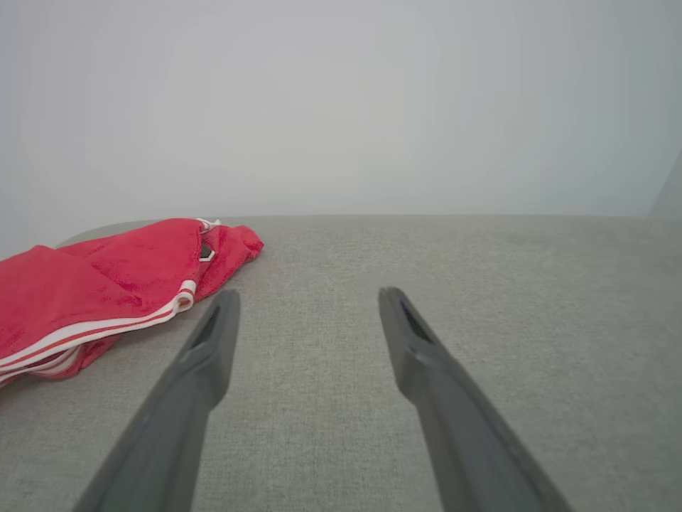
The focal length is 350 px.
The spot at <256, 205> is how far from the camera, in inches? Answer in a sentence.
The range from the camera to the spot at <256, 205> is 24.6 inches.
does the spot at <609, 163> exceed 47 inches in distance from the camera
no
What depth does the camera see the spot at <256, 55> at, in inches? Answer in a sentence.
The camera sees the spot at <256, 55> at a depth of 19.6 inches.
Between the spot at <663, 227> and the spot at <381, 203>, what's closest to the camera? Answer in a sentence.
Weighing the spot at <663, 227> against the spot at <381, 203> for camera distance, the nearer is the spot at <663, 227>.
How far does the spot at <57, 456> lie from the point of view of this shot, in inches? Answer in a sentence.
The range from the camera to the spot at <57, 456> is 7.5 inches.
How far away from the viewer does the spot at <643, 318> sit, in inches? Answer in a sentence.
The distance from the camera to the spot at <643, 318> comes out to 11.6 inches.
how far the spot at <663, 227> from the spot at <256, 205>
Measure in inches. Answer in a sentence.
The 3D distance between the spot at <663, 227> and the spot at <256, 205> comes to 23.0 inches.
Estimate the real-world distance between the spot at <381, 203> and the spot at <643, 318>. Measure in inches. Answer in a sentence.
The estimated distance from the spot at <643, 318> to the spot at <381, 203> is 16.6 inches.
